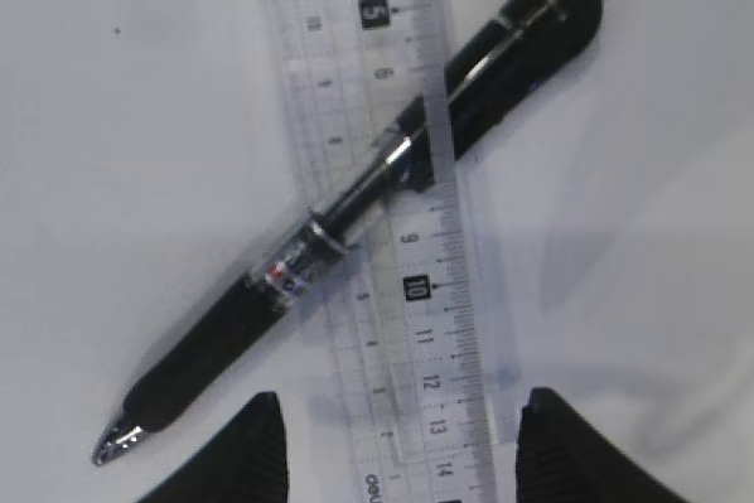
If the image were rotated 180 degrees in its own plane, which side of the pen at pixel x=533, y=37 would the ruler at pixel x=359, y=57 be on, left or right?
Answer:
right
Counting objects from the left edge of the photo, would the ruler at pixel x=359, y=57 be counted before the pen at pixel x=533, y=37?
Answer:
yes
